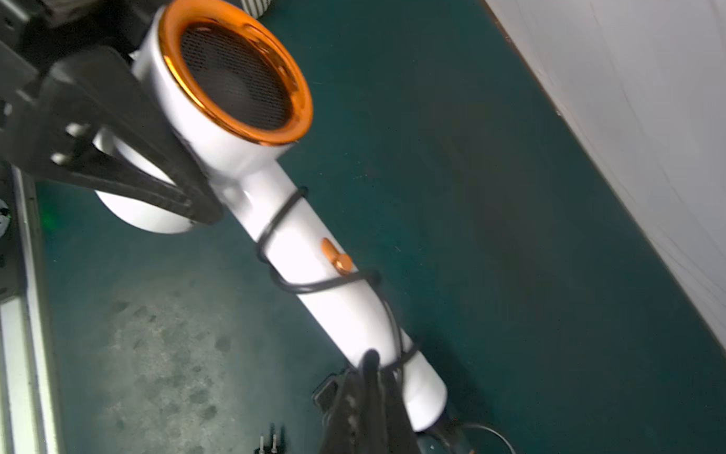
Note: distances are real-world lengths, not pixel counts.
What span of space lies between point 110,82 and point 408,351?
0.19 m

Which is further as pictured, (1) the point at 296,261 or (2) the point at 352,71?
(2) the point at 352,71

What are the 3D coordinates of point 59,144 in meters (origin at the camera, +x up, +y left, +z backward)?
(0.029, 0.113, -0.129)

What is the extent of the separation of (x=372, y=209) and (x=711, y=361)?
453 millimetres

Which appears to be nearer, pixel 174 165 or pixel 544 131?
pixel 174 165

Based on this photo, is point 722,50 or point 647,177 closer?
point 722,50

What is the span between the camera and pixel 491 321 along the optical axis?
45.4 centimetres

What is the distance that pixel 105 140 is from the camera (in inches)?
5.71

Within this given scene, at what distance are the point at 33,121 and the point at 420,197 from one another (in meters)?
0.42

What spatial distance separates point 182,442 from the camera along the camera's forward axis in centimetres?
40.8

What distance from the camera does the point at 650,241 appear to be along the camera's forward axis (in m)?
0.49

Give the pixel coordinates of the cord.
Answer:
(315, 286)

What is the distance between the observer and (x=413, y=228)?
1.583 feet

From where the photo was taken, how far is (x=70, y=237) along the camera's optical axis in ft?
1.53

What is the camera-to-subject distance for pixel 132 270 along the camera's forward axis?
45.6 cm

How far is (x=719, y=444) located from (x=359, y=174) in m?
0.52

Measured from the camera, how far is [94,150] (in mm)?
142

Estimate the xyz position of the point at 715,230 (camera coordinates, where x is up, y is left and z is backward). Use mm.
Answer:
(-2, -420, -423)
